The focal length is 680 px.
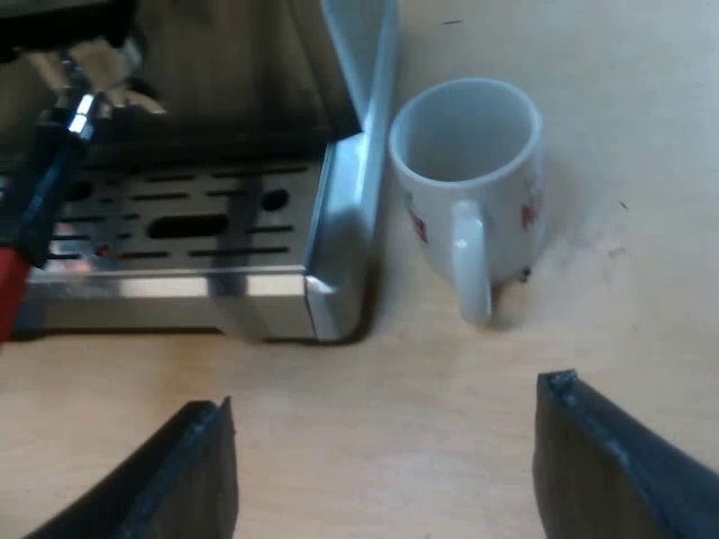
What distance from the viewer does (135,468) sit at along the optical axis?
3.50 inches

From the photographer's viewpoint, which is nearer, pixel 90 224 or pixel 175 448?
pixel 175 448

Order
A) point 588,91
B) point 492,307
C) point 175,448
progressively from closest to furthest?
1. point 175,448
2. point 492,307
3. point 588,91

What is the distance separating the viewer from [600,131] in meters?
0.475

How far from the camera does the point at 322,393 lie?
1.351 feet

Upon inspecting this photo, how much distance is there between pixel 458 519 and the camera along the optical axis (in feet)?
1.161

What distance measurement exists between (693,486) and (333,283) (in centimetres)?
31.8

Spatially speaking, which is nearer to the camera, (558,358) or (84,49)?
(84,49)

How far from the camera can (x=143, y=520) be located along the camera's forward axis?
3.10 inches

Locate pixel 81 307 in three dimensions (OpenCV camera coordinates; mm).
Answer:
(-181, 16, 435)

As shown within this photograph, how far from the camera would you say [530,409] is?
1.237 feet

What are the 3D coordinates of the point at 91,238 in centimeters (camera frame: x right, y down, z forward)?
(-18.1, -2.8, 44.9)

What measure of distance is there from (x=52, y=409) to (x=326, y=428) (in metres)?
0.189

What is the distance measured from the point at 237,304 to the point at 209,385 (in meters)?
0.063

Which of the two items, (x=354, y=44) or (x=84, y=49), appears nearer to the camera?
(x=84, y=49)

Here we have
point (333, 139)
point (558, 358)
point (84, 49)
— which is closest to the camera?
point (84, 49)

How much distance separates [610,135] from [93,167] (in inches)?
14.16

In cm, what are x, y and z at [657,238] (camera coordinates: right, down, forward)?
(17.4, -2.6, 41.9)

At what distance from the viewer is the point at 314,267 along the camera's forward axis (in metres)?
0.394

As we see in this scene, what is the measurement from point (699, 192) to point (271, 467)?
1.014 feet

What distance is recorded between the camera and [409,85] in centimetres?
54.6

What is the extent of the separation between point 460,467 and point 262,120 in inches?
9.98

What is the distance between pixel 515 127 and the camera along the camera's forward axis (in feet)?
1.270
